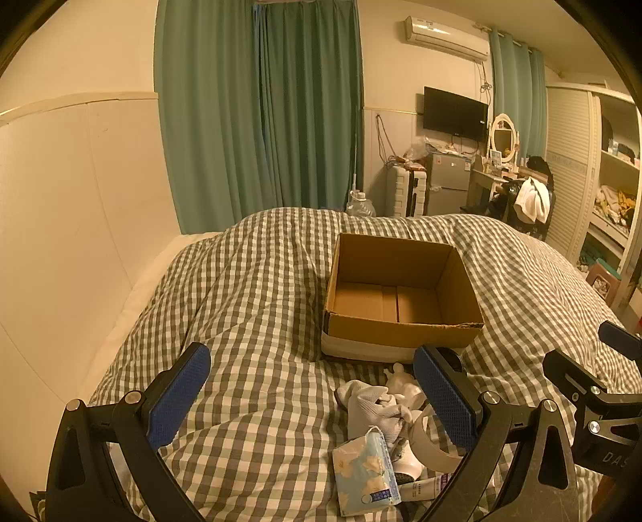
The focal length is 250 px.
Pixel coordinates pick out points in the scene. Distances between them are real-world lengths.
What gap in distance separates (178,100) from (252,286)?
38.99 inches

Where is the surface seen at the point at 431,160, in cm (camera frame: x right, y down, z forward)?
(101.2, -97.1, 175.4)

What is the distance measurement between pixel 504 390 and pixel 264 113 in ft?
8.032

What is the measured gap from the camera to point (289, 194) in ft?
7.916

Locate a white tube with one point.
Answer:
(421, 488)

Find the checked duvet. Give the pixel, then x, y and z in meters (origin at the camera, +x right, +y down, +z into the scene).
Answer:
(249, 290), at (-0.099, 0.024, 0.387)

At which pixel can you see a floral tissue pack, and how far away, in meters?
[365,476], 0.149 meters

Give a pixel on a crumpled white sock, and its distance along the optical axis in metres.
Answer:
(372,405), 0.211 metres

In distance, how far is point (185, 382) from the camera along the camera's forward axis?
0.261ft

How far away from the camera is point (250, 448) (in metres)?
0.174

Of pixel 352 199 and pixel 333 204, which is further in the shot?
pixel 333 204

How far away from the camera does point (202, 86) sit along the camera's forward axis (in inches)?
35.19

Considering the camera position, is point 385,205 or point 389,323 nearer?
point 389,323

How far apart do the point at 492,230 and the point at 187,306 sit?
70.6 centimetres

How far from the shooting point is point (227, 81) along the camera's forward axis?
1.145 m

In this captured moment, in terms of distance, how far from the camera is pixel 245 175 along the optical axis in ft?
5.306

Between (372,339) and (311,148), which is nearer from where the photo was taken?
(372,339)

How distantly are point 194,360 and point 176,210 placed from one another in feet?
3.061

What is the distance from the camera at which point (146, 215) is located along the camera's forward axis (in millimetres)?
638

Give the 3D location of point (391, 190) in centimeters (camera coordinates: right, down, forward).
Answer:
(70.9, -74.8, 201.8)

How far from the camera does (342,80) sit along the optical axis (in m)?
1.757

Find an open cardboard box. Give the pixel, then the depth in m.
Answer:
(401, 325), 0.280 m

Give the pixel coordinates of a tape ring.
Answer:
(431,450)
